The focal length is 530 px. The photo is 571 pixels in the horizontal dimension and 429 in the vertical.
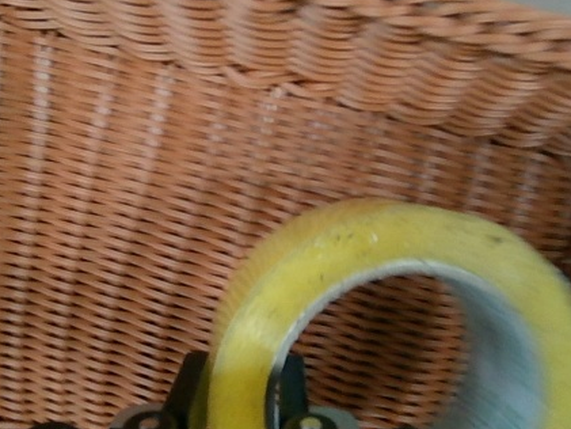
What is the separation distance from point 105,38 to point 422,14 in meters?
0.124

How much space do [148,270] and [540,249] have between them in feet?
0.562

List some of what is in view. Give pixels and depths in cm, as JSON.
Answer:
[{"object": "tape", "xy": [400, 349], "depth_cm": 23.6}, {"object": "basket", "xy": [110, 145], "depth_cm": 21.9}]

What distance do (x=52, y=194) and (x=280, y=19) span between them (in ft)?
0.402

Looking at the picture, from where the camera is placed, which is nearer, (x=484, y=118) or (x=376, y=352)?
(x=484, y=118)

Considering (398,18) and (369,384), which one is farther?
(369,384)

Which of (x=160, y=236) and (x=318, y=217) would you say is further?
(x=160, y=236)

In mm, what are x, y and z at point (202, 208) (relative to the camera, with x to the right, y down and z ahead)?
(-36, -3, 225)

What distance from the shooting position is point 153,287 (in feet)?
0.760

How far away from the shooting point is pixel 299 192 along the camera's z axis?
0.225 m

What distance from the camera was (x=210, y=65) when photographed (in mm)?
211

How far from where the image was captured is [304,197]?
22.5 centimetres

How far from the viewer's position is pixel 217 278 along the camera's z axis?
23.1cm

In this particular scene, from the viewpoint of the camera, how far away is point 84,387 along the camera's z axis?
24.1 centimetres

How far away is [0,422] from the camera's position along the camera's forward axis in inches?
9.44

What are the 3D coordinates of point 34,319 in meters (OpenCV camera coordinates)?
(-0.112, 0.047, 0.233)

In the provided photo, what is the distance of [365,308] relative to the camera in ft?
0.762

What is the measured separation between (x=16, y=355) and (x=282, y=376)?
0.152 m
